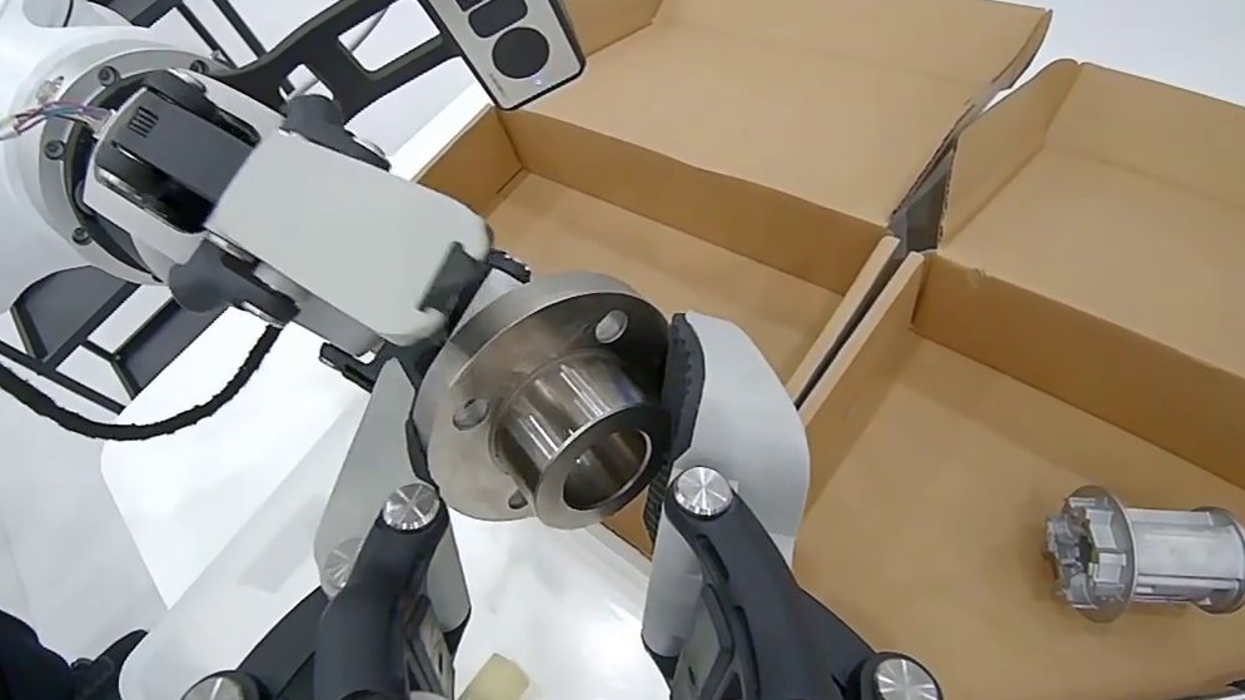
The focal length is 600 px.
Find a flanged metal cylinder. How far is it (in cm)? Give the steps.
Pixel: (536, 415)
Opposite edges: (415, 405), (658, 399)
Span in pixels = sqrt((658 - 415)^2 + (405 - 399)^2) = 243 px
Actual span ≈ 4.4 cm
Distance = focal length * actual span / span in pixels = 600 * 4.4 / 243 = 10.9 cm
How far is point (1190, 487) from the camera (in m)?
0.273
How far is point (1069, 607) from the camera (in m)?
0.266
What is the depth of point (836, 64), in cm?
45.6
